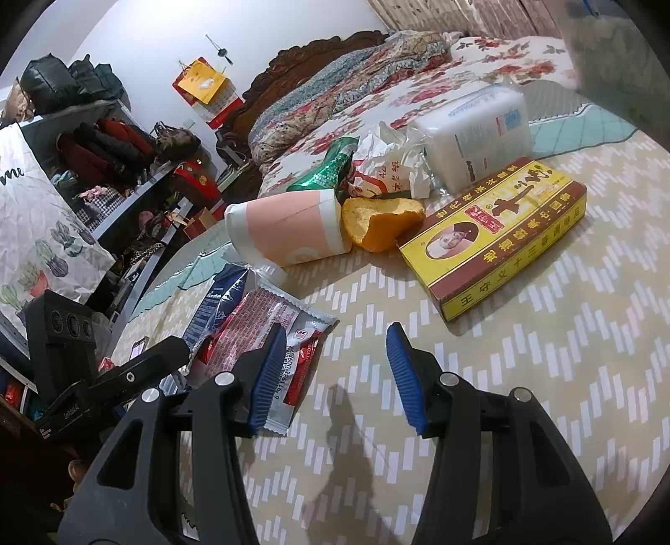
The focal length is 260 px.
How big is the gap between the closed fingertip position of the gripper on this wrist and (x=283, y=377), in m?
0.041

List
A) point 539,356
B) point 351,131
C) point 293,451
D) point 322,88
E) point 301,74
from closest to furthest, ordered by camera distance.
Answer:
point 539,356, point 293,451, point 351,131, point 322,88, point 301,74

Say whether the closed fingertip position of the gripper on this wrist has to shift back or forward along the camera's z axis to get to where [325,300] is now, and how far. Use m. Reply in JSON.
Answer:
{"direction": "forward", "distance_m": 0.060}

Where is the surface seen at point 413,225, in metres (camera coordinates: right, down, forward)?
(0.048, -0.027, 0.153)

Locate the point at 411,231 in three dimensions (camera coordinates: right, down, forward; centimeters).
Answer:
(4.6, -2.3, 15.1)

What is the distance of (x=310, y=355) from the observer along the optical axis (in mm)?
153

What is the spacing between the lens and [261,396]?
0.076 metres

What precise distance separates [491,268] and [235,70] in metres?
2.448

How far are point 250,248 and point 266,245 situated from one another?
14mm

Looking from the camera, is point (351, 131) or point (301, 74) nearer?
point (351, 131)

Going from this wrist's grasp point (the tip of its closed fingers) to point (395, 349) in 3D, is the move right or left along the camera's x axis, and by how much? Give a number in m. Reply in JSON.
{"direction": "right", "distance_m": 0.024}

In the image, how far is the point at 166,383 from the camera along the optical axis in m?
0.132

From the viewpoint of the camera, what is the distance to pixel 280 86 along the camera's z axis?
1.732m

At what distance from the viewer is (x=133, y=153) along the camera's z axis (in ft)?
4.050

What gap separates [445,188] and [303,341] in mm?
160

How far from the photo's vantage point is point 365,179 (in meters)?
0.198

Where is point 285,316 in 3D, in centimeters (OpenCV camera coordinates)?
(-3.2, 3.0, 16.2)

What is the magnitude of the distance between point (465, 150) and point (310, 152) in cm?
83.1

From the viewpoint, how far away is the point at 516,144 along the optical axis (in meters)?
0.149

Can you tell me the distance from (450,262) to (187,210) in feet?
6.733

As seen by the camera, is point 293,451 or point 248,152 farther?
point 248,152

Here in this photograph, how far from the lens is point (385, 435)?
10.3 centimetres

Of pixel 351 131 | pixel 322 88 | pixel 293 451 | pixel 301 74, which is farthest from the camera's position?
pixel 301 74

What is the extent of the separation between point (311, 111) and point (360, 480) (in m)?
1.477

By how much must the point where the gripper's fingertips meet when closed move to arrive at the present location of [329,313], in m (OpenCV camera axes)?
(-0.005, -0.006, 0.049)

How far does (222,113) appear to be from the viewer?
1.813 metres

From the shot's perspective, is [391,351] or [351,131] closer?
[391,351]
